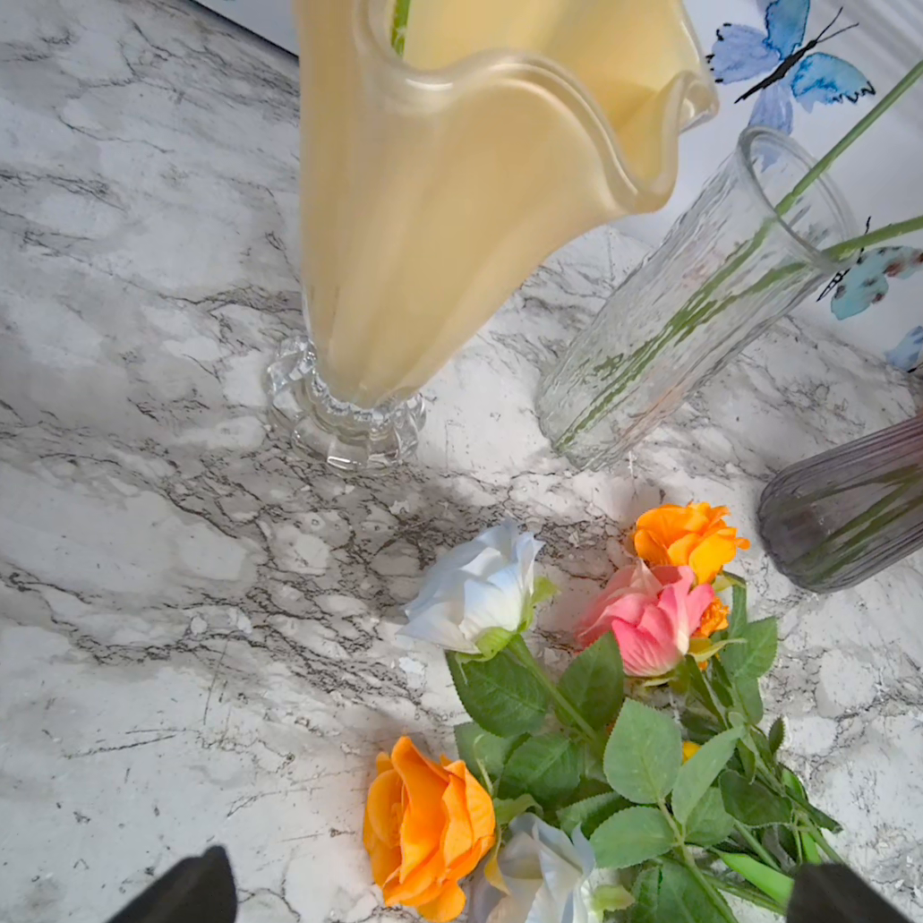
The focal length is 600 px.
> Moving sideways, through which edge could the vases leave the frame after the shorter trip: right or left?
Right.
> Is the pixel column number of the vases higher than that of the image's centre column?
Yes.
